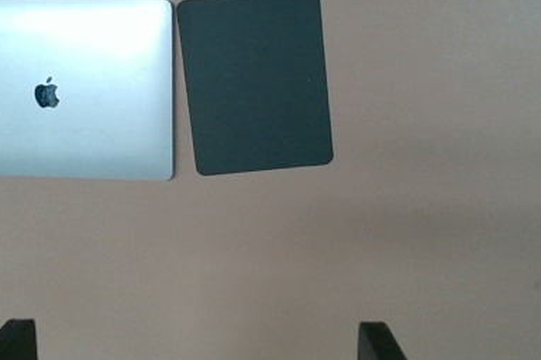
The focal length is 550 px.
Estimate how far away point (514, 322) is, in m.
0.666
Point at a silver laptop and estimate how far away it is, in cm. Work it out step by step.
Position in the image: (44, 87)
Endpoints: (45, 0), (45, 176)
Size in the image = 176 - 0 = 176 px
True size ≈ 20.9 cm
Distance = focal length × true size / size in the image = 550 × 20.9 / 176 = 65.3 cm
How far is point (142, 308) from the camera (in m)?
0.691
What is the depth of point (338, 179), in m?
0.650
